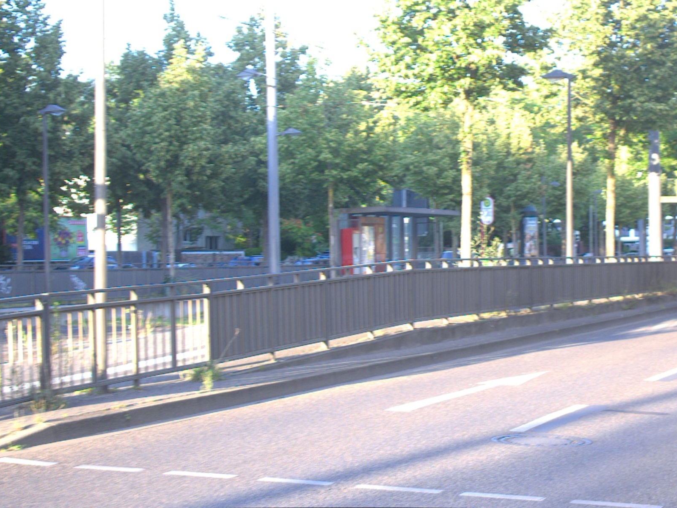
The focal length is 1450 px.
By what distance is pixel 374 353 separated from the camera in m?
18.1

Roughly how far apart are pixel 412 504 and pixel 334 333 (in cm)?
853

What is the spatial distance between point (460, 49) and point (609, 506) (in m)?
15.2

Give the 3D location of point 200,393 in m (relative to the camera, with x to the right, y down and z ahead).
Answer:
(-1.31, 1.31, 13.71)

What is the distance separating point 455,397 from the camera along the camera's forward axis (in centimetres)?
1489

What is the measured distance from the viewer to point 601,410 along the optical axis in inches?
549

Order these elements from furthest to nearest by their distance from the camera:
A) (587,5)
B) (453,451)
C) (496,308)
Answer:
(587,5) > (496,308) > (453,451)

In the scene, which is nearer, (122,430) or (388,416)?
(122,430)

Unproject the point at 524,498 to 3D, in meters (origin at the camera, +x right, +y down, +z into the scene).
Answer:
(1.17, 1.53, 9.13)

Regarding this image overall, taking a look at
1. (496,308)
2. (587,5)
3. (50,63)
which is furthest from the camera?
(50,63)

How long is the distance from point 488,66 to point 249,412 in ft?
35.3

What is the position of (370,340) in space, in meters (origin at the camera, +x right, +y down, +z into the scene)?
(0.41, 1.11, 18.81)

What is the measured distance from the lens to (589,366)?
1916 cm

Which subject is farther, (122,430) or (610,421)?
(610,421)

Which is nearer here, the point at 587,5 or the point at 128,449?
the point at 128,449

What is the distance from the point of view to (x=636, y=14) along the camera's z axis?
105 feet

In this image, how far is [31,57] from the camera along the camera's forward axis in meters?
51.8

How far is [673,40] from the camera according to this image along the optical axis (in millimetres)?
32221

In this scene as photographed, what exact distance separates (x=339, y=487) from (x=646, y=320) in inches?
821

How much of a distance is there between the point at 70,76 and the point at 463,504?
44.6 meters

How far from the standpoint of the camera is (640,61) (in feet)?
104

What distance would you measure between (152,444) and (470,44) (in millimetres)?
13185

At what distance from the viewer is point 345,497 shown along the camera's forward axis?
895cm
